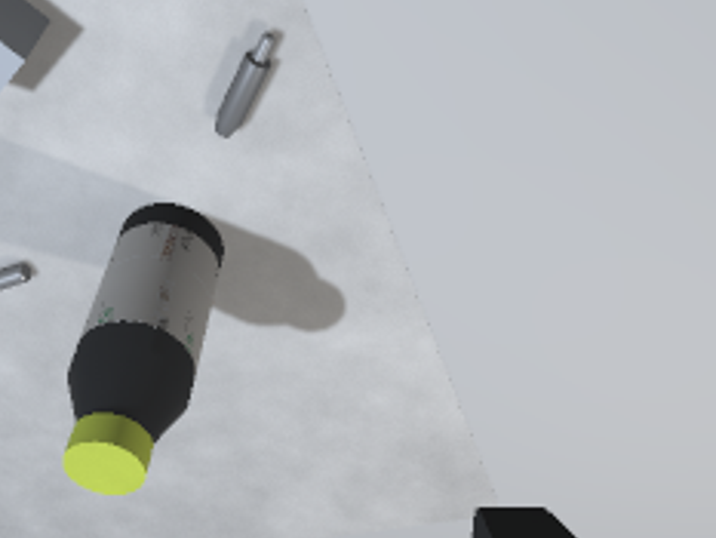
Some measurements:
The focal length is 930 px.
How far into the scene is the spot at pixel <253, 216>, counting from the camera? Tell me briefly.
Relative to the camera, the spot at pixel <253, 216> sits at a depth of 407 mm.
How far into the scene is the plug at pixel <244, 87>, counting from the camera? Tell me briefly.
Relative to the camera, the plug at pixel <244, 87> sits at a depth of 354 mm.
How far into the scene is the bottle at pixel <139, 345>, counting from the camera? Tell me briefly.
Relative to the camera, the bottle at pixel <139, 345> sits at a depth of 337 mm.
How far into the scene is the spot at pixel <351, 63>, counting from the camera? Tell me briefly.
Relative to the camera, the spot at pixel <351, 63> sits at a depth of 359 mm.
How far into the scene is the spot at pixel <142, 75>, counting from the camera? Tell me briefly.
Relative to the camera, the spot at pixel <142, 75> sits at a depth of 364 mm.
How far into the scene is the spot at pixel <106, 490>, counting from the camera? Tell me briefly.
Relative to the camera, the spot at pixel <106, 490> sits at a depth of 330 mm.
